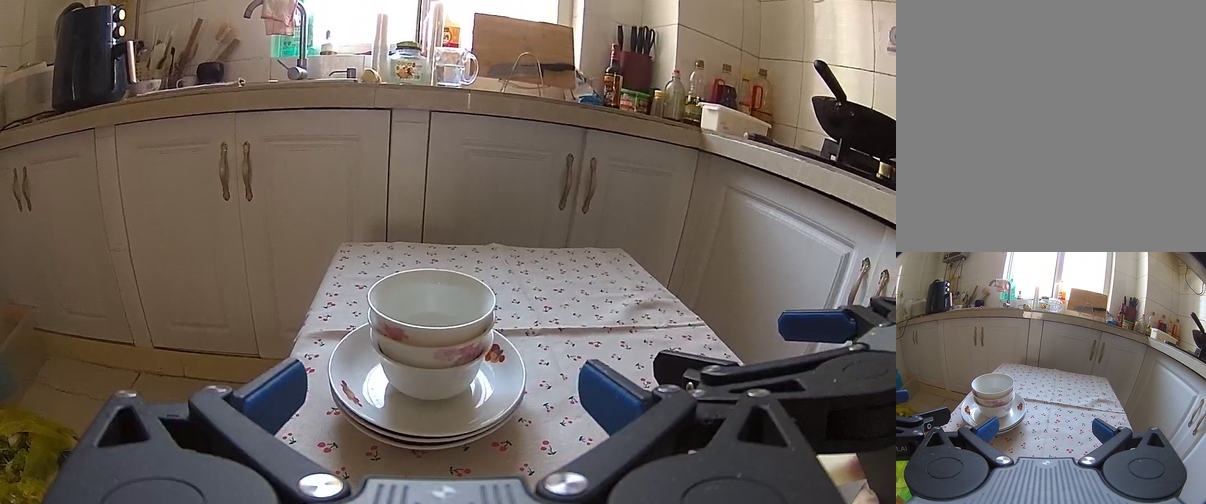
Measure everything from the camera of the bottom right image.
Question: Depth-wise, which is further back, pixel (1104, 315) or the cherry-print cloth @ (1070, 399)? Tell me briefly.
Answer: That would be pixel (1104, 315).

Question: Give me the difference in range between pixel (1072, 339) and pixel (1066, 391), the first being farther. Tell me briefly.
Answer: About 31.3 cm.

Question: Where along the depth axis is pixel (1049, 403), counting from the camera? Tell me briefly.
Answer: Maybe 46.5 cm.

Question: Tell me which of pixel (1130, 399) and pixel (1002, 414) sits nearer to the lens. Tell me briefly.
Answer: Pixel (1002, 414) is nearer.

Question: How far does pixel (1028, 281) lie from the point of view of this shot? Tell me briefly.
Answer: That's 115.7 cm.

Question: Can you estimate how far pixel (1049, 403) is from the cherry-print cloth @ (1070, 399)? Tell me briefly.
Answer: I get 8.5 cm.

